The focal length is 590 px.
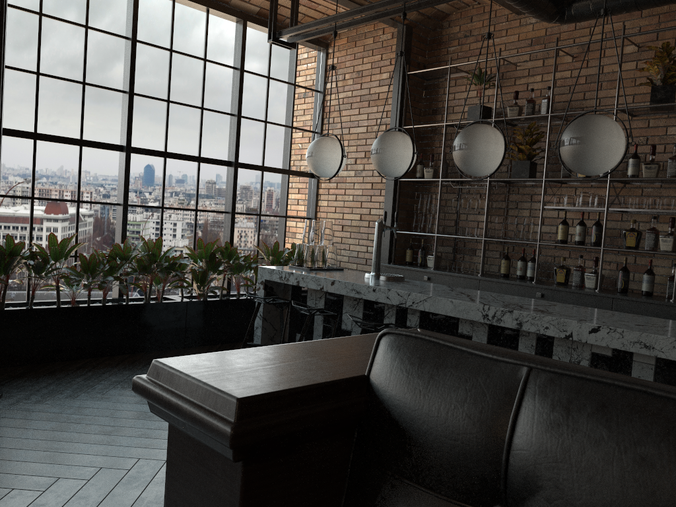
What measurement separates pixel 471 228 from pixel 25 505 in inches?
173

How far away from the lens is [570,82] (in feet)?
17.8

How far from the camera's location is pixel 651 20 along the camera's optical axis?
16.2 ft

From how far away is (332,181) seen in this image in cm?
713

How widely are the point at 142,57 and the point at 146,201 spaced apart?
4.55 ft

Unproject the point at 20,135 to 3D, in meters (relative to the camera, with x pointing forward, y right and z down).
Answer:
(4.99, -2.71, -1.01)

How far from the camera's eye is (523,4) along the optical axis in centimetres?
453

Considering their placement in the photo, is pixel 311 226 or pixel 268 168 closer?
pixel 311 226

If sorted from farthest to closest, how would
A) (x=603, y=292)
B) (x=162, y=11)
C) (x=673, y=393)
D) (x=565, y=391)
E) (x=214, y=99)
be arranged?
(x=214, y=99)
(x=162, y=11)
(x=603, y=292)
(x=565, y=391)
(x=673, y=393)

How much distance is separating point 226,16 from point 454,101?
2.62 metres

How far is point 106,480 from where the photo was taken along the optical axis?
2.81 m

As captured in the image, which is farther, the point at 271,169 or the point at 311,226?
the point at 271,169

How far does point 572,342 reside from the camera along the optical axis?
321 cm

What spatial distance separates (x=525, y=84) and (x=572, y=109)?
57 cm

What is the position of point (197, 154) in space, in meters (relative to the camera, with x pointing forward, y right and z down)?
(6.19, -1.48, -1.05)

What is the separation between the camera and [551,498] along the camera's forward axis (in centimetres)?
45

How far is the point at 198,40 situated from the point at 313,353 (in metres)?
6.03

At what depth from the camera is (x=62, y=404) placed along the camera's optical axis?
12.6ft

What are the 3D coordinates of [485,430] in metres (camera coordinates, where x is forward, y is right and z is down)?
(0.50, 0.13, 0.15)

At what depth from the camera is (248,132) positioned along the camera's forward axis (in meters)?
6.61

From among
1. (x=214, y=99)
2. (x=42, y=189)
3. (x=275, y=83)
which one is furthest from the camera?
(x=275, y=83)

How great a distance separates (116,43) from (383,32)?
2.85 meters

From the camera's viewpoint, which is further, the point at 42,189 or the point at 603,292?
the point at 42,189
